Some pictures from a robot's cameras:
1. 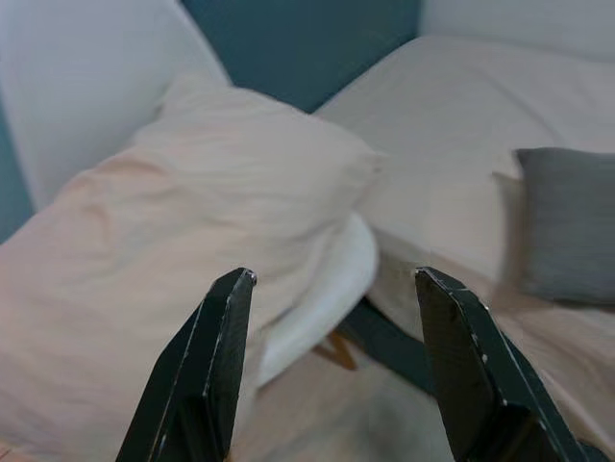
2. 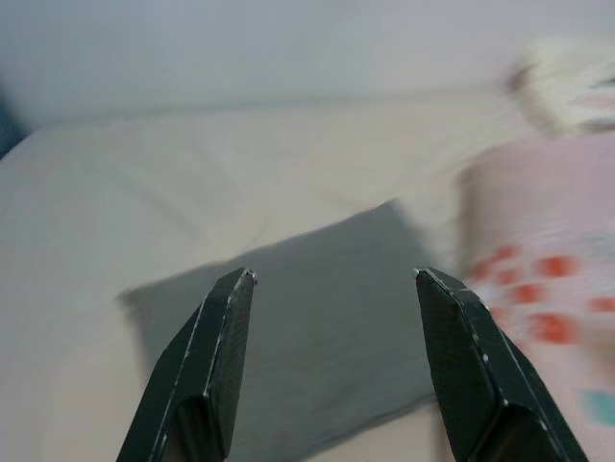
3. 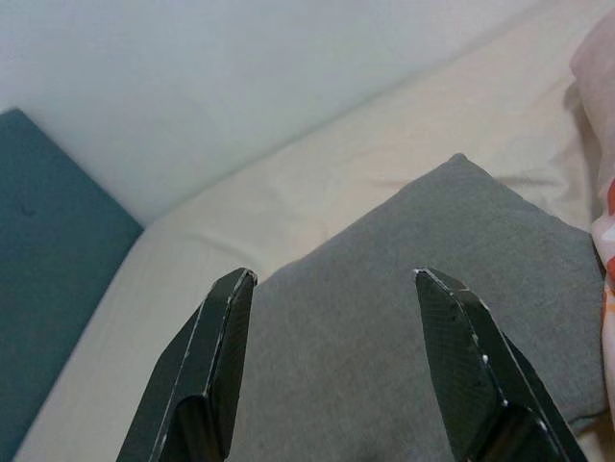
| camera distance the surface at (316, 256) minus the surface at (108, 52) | -0.472 m. |
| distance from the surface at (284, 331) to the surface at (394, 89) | 0.705 m. |
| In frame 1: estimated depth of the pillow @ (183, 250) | 0.471 m. |
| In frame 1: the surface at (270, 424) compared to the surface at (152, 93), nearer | The surface at (152, 93). |
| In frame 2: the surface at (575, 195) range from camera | 0.462 m. |
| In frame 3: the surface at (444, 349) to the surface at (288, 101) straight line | 0.867 m. |
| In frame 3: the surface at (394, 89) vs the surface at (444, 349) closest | The surface at (444, 349). |
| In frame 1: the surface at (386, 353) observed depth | 0.866 m. |
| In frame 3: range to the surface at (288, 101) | 0.893 m. |
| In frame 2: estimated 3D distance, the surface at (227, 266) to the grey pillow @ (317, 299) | 0.127 m. |
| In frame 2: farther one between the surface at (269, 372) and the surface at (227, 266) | The surface at (227, 266). |
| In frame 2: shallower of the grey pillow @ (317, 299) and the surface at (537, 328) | The surface at (537, 328). |
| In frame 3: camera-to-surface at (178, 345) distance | 0.076 m. |
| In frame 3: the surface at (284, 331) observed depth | 0.327 m. |
